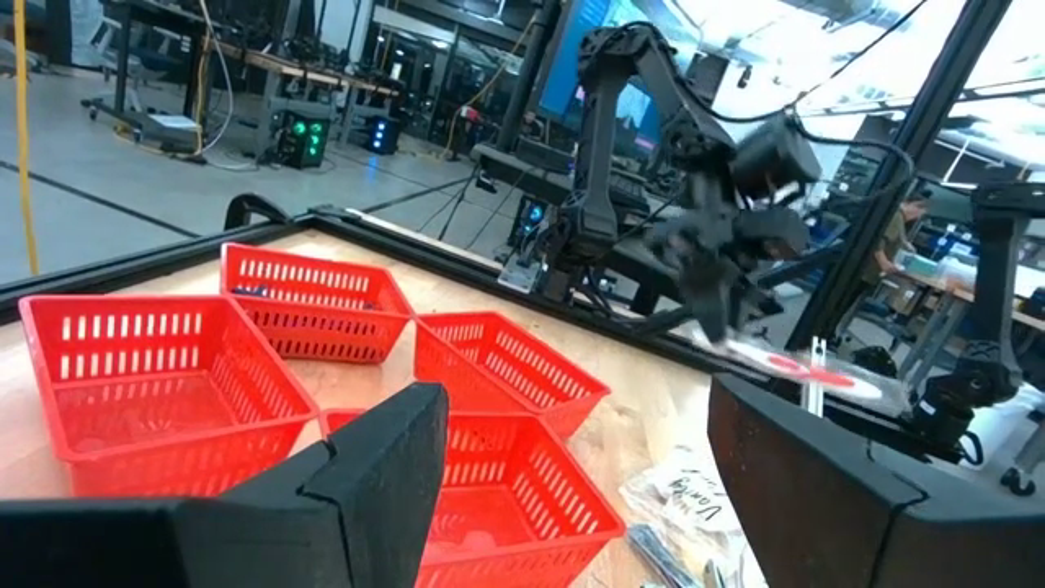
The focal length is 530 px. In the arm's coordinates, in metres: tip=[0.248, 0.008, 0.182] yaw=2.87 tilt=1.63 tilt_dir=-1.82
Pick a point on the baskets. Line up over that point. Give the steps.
Baskets: at (330, 337)
Where the gripper would land: below the image
Offset right in the image ≈ -0.135 m
Offset up in the image ≈ 0.316 m
Image right, in the arm's axes = (cos(yaw), sin(yaw)) = (cos(2.87), sin(2.87)) = (-0.963, 0.268)
Image up, in the arm's axes = (-sin(yaw), cos(yaw)) = (-0.268, -0.963)
Move = offset right * image right + offset up * image up = -0.135 * (-0.963, 0.268) + 0.316 * (-0.268, -0.963) = (0.045, -0.340) m
New position = tip + move = (0.248, 0.008) + (0.045, -0.340) = (0.293, -0.332) m
Length of the move = sqrt(0.045^2 + (-0.340)^2) = 0.343 m
Lined up to begin with (within 0.02 m)? 0.343 >= 0.02, so no
